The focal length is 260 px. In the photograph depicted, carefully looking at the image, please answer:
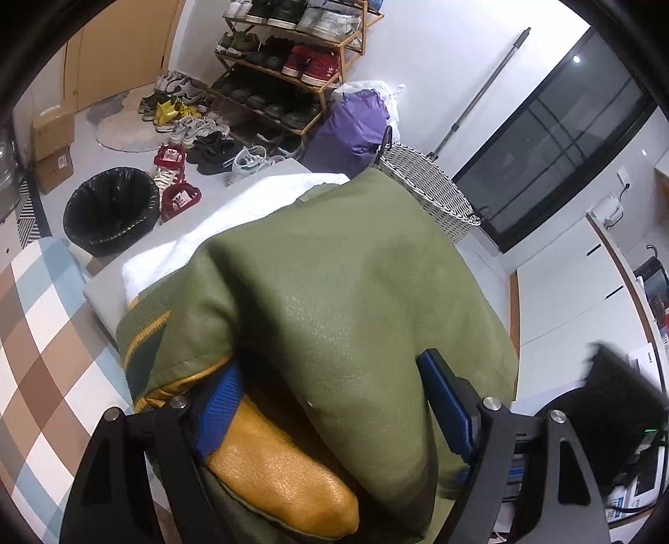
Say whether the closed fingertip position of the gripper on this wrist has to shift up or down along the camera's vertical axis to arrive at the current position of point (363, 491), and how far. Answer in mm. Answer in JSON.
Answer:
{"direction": "down", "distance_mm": 47}

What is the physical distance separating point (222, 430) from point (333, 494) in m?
0.047

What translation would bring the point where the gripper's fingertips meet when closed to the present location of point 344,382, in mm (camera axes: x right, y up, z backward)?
(2, 6, 55)

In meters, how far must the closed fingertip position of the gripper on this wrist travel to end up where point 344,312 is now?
0.053

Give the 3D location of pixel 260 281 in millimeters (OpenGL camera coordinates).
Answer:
(-23, 1, -76)

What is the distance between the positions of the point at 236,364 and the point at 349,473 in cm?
6.1

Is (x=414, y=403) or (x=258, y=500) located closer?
(x=258, y=500)

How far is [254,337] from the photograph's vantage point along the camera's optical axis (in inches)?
3.23

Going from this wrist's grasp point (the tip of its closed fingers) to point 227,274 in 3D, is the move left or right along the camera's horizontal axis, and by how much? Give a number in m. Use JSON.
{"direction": "left", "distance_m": 0.036}

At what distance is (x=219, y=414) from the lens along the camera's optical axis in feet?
0.235

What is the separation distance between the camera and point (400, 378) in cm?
8.9

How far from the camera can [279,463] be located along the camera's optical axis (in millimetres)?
75

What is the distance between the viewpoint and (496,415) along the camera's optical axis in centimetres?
6.3

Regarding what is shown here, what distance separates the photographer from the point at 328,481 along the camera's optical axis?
0.077 metres

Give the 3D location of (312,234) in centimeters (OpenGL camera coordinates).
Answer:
(-1.0, 1.9, -9.4)

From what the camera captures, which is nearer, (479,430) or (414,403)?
(479,430)

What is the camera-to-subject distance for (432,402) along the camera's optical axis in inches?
3.50

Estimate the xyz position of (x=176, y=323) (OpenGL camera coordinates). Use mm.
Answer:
(-56, -13, -77)

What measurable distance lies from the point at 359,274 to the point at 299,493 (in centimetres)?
8.5

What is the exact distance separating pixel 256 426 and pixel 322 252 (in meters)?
0.069

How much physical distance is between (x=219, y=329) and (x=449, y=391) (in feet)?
0.265

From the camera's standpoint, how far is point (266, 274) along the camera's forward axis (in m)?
0.077

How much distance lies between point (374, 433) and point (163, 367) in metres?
0.076

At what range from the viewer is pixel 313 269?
0.283 feet
